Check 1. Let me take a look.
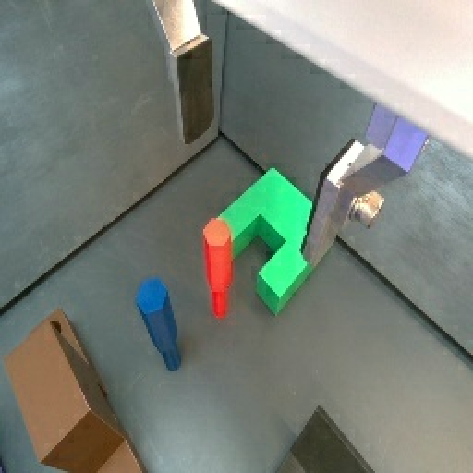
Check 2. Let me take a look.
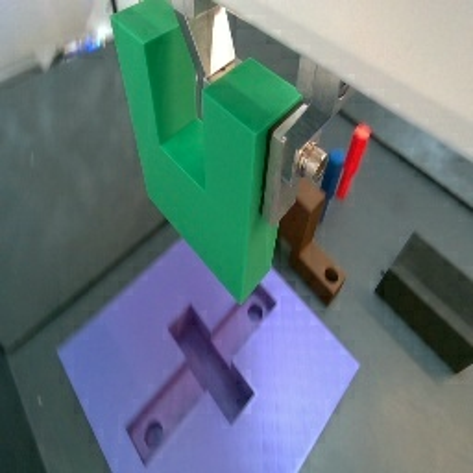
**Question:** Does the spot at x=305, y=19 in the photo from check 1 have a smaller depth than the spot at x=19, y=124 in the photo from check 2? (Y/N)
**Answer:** Y

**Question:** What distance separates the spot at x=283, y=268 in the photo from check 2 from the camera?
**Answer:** 424 mm

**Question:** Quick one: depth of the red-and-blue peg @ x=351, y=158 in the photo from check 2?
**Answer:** 438 mm

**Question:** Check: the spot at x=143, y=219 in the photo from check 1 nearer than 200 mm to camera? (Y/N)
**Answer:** N

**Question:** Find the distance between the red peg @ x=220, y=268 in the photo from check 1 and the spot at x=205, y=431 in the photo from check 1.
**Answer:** 111 mm

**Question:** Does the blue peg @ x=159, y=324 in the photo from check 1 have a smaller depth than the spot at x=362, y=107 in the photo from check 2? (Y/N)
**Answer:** Y

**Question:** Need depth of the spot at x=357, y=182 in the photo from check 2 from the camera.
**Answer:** 515 mm

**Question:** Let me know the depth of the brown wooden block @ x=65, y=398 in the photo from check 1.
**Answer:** 171 mm

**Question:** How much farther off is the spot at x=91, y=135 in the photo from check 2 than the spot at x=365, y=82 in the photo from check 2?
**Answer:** 322 mm

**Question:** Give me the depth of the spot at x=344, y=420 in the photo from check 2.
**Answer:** 332 mm

